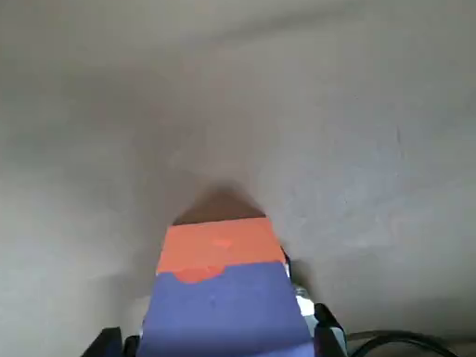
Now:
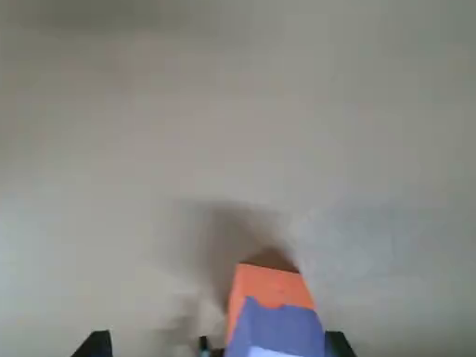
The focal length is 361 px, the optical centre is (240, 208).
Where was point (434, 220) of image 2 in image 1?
[450, 77]
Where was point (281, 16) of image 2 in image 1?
out of view
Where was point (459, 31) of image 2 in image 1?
out of view
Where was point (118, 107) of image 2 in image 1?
out of view
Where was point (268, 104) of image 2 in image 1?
out of view
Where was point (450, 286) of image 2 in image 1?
out of view
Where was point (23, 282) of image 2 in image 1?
out of view
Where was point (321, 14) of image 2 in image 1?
out of view
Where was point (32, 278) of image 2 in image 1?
out of view
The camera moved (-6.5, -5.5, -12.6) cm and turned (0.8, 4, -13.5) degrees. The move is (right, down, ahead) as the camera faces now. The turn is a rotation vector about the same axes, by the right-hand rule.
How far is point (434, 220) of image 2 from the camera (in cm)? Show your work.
Same point in image 1: (450, 77)
Lens distortion: small
Without the rotation = (450, 77) rotated by (-0.8, -4, 13.5) degrees = (440, 135)
Shift in y = 135 - 220 = -85 px
Pixels from centre = 135 - 208 = -73 px
Depth = (focal length * move down - pixels from centre * move ahead) / shift = (361 * (-5.5) - (-73) * (-12.6)) / (-85) = (-1985.5 - 919.8) / (-85) = -2905.3 / (-85) = 34.2 cm
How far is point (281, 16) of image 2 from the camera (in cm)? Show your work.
Same point in image 1: out of view, so can't triangulate
Estimated depth ≈ 27.9 cm
